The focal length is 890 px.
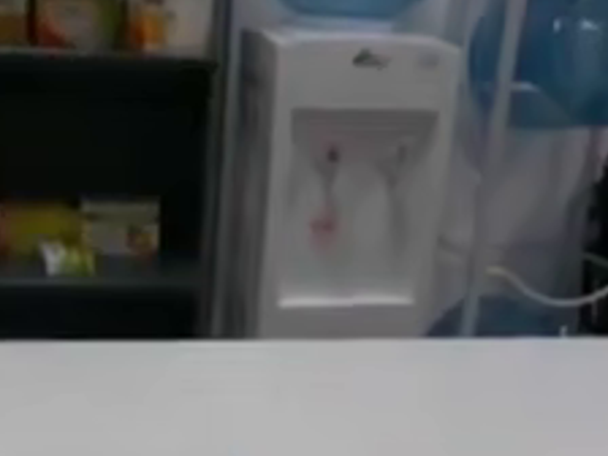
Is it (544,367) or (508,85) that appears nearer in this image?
(544,367)

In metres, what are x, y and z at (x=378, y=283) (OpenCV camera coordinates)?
(0.121, 0.096, 1.540)

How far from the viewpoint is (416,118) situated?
1456 mm

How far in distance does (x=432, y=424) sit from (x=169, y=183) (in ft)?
4.579

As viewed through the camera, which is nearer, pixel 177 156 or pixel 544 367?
pixel 544 367

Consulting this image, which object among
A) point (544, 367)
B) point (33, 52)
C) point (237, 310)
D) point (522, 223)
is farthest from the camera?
point (522, 223)

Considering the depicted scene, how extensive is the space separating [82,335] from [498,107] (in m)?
0.856

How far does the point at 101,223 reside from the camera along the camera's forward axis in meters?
1.633

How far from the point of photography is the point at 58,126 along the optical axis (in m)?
1.672

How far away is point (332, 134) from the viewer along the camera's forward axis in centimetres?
143.1

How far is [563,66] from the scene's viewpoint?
58.74 inches

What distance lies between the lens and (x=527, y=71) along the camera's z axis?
1.540m

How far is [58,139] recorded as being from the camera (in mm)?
1679

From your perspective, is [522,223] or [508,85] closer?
[508,85]

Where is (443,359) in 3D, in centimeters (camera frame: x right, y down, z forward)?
(7.1, 6.9, 47.3)

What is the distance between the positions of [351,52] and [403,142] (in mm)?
173

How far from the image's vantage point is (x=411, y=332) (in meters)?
1.561

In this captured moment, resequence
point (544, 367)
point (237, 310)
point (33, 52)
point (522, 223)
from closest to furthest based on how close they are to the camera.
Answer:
point (544, 367), point (33, 52), point (237, 310), point (522, 223)

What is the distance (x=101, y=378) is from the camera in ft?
1.353

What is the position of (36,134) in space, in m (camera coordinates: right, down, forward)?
(-0.511, -0.178, 1.668)

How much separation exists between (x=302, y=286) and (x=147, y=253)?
0.330m

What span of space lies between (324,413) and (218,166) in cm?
114.2

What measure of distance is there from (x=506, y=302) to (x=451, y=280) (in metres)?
0.113
